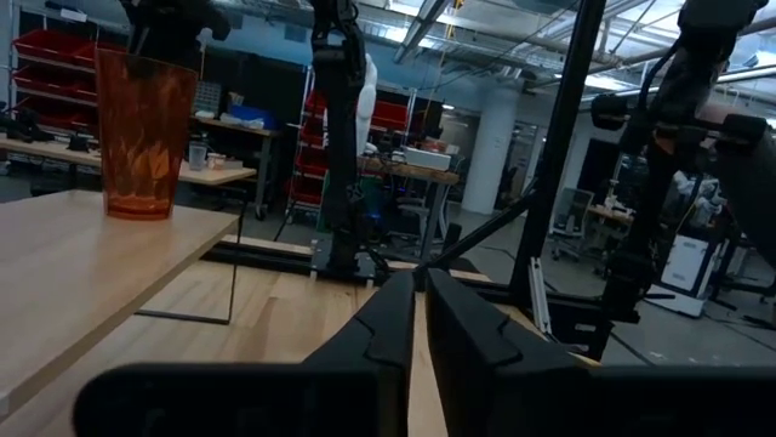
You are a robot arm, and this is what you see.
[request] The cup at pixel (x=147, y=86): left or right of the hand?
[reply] left
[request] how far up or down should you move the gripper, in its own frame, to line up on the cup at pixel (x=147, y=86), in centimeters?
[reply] 5.0 cm up
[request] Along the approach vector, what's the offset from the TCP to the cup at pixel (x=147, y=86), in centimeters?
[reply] about 30.0 cm
